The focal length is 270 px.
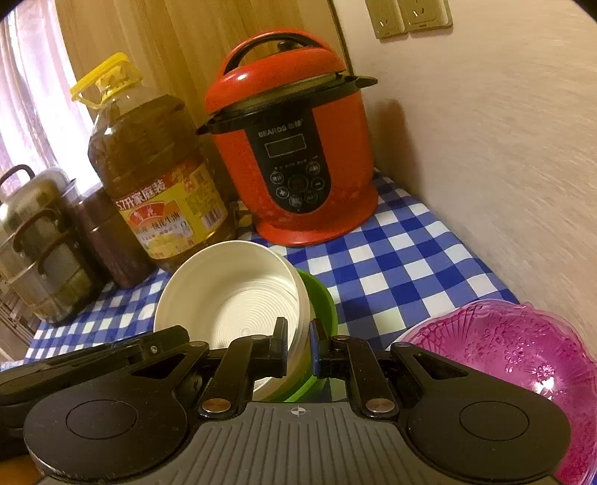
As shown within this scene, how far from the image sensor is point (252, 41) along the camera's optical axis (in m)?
0.30

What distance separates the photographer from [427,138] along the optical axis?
0.32 m

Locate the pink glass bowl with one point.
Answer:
(511, 347)

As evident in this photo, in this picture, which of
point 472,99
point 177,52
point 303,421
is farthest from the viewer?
point 177,52

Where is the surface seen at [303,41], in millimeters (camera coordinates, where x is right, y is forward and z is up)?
(8, 279, 277)

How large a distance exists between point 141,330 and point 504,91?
20.40 inches

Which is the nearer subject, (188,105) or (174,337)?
(174,337)

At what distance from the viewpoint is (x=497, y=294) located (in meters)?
0.23

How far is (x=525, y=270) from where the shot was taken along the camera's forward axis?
0.21 meters

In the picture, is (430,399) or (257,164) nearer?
(430,399)

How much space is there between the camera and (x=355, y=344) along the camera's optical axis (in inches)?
3.59

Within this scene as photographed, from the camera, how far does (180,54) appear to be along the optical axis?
0.37 m

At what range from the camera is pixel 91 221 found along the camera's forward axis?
0.39 meters

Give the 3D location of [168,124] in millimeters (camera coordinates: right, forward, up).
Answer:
(-176, 321, 184)

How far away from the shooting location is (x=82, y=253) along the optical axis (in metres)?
0.45

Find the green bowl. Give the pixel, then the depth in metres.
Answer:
[323,302], 0.187 metres

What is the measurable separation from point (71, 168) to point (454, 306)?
28.15 inches

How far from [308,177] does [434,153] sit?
0.17 m

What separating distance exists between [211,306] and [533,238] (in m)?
0.29

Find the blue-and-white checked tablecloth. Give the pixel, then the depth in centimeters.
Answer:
(403, 254), 32.6 centimeters
